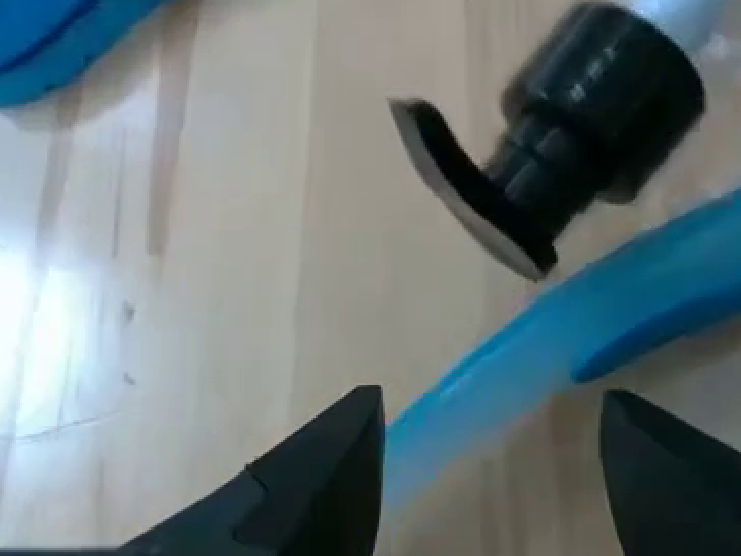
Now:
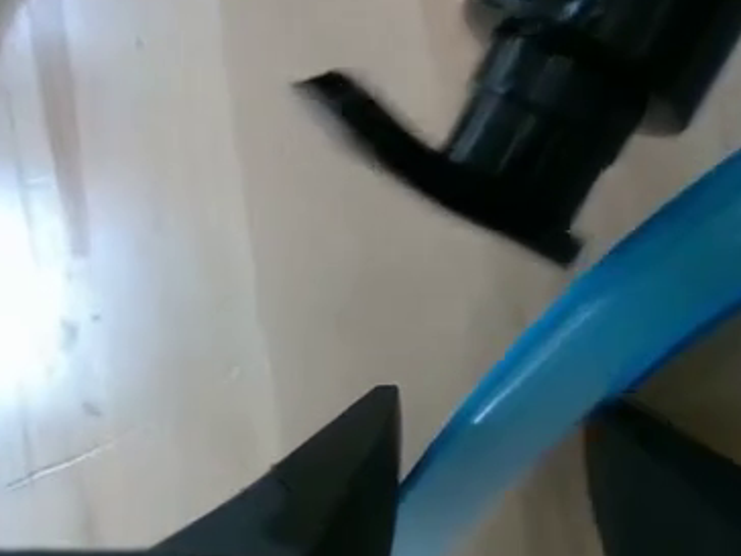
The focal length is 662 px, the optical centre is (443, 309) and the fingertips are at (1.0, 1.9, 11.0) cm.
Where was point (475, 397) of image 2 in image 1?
[453, 375]
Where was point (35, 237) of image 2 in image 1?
[119, 235]
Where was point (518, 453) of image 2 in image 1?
[477, 425]
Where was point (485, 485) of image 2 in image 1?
[448, 450]
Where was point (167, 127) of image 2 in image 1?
[250, 169]
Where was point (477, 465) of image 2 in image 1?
[445, 430]
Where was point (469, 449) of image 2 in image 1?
[438, 416]
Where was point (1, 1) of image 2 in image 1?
[140, 63]
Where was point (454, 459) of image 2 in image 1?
[425, 424]
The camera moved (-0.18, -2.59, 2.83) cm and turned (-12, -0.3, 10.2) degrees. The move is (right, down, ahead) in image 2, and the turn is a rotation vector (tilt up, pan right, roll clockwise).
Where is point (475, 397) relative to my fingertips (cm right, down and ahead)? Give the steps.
Match in image 1: (453, 375)
Lens distortion: small
With the camera's turn undone = (453, 375) rotated by (12, 0.3, -10.2) degrees = (456, 233)
Shift in y = 233 - 397 = -164 px
Pixels from centre = 233 - 309 = -76 px
Depth = (focal length * move down - pixels from centre * move ahead) / shift = (662 * (-2.59) - (-76) * 2.83) / (-164) = (-1714.58 - (-215.08)) / (-164) = -1499.5 / (-164) = 9.1 cm
Right of the camera = (x - centre x) * depth / focal length = (475 - 443) * 9.1 / 662 = 0.4 cm
Down from the camera = (y - centre y) * depth / focal length = (397 - 309) * 9.1 / 662 = 1.2 cm
From the fingertips = (right, down, depth) - fingertips = (0.4, 1.2, 9.1) - (1.0, 1.9, 11.0) = (-0.6, -0.7, -1.9) cm
Between the fingers? maybe
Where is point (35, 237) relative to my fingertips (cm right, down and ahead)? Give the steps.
Match in image 1: (119, 235)
Lens distortion: small
With the camera's turn undone = (119, 235) rotated by (12, 0.3, -10.2) degrees = (90, 152)
Shift in y = 152 - 237 = -85 px
Pixels from centre = 152 - 309 = -157 px
Depth = (focal length * move down - pixels from centre * move ahead) / shift = (662 * (-2.59) - (-157) * 2.83) / (-85) = (-1714.58 - (-444.31)) / (-85) = -1270.27 / (-85) = 14.9 cm
Right of the camera = (x - centre x) * depth / focal length = (35 - 443) * 14.9 / 662 = -9.2 cm
Down from the camera = (y - centre y) * depth / focal length = (237 - 309) * 14.9 / 662 = -1.6 cm
From the fingertips = (right, down, depth) - fingertips = (-9.2, -1.6, 14.9) - (1.0, 1.9, 11.0) = (-10.2, -3.5, 3.9) cm
Between the fingers? no
